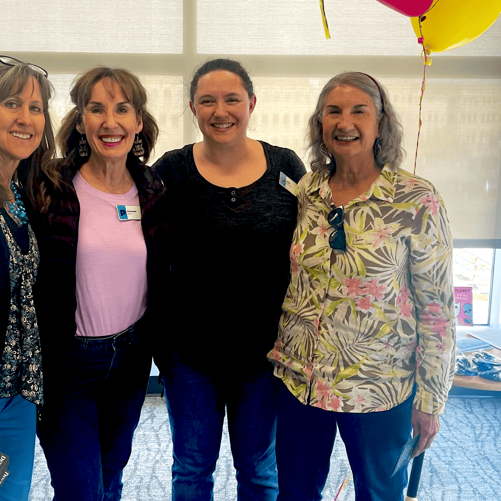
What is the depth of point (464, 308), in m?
2.83
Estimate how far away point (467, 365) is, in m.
2.21
